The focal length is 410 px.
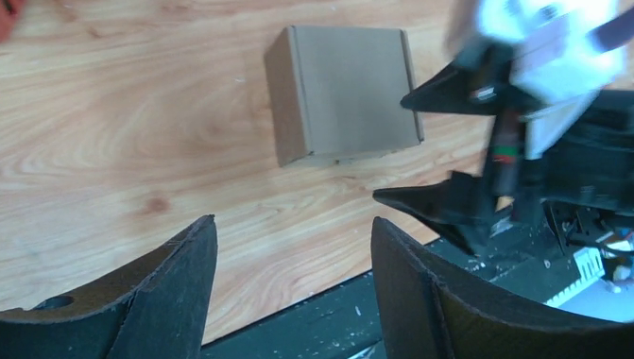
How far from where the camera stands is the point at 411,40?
436 millimetres

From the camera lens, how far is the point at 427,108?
0.973 feet

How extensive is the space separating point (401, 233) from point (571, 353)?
78mm

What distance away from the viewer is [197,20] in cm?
34.0

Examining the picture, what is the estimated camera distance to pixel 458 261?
43.2 centimetres

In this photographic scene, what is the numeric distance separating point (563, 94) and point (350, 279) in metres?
0.279

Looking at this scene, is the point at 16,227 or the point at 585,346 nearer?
the point at 585,346

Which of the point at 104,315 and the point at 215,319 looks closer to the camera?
the point at 104,315

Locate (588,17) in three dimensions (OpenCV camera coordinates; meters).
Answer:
(0.080, -0.048, 0.122)

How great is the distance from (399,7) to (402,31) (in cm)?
9.8

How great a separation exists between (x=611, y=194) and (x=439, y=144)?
0.257 metres

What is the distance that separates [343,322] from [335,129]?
174mm

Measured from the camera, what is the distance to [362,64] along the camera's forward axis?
333mm

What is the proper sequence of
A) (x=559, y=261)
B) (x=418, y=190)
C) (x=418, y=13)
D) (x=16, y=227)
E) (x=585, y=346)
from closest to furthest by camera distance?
(x=585, y=346)
(x=418, y=190)
(x=16, y=227)
(x=418, y=13)
(x=559, y=261)

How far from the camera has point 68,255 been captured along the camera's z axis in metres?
0.283

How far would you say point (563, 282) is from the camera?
19.27 inches

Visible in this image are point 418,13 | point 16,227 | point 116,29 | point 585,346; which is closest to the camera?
point 585,346

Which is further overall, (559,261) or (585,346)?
(559,261)

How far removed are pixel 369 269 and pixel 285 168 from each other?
12.5cm

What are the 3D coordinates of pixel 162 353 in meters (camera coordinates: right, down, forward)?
(-0.033, 0.037, 0.085)

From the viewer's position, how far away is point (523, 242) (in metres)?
0.472

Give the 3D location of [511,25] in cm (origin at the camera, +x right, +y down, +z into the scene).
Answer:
(6.0, -4.8, 12.9)

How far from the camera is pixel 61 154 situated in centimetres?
28.7
